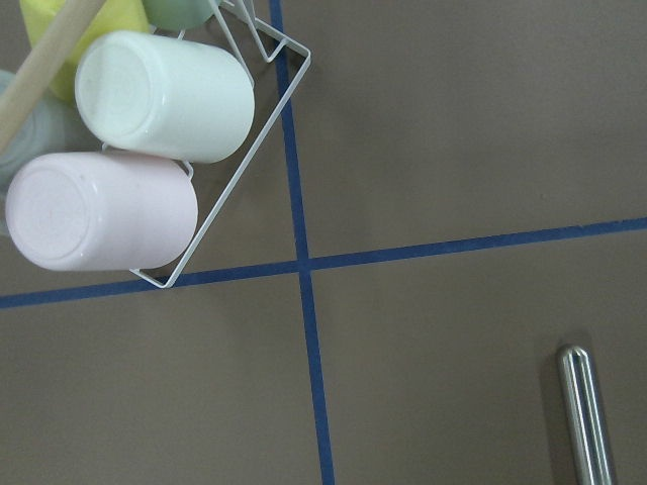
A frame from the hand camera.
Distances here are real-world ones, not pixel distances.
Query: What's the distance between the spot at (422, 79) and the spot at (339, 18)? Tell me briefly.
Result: Around 8.9 cm, point to point.
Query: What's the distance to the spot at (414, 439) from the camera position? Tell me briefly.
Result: About 38.0 cm.
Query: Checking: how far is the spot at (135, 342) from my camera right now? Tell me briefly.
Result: Estimated at 38.3 cm.
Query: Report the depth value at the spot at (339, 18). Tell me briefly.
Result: Approximately 40.8 cm.
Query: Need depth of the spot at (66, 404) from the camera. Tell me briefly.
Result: It's roughly 37.9 cm from the lens.
